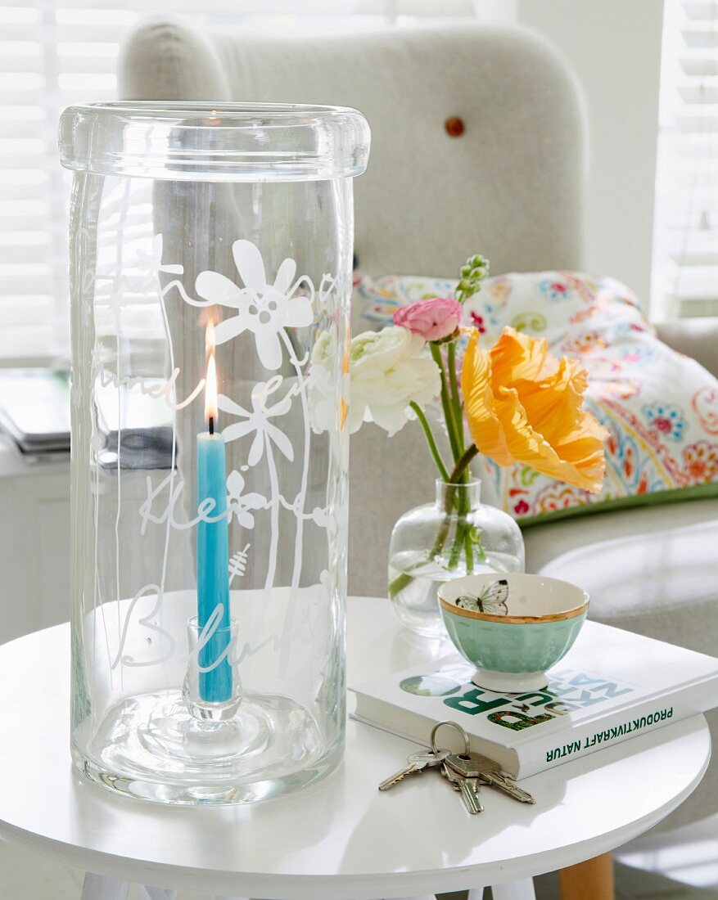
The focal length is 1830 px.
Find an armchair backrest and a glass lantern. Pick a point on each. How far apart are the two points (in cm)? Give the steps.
Armchair backrest: at (407, 173), depth ≈ 269.1 cm
Glass lantern: at (211, 443), depth ≈ 116.0 cm
Gap in the image plane ≈ 43.5 cm
Depth gap = 269.1 − 116.0 = 153.1 cm
Distance = √(gap in the image plane² + depth gap²) = √(43.5² + 153.1²) = 159.2 cm
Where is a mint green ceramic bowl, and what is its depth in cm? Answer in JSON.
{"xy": [512, 627], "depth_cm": 128.6}
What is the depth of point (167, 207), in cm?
115.4
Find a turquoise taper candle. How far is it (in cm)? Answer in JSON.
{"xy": [214, 552], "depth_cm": 117.2}
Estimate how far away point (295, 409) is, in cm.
119.3
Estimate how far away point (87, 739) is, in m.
1.211
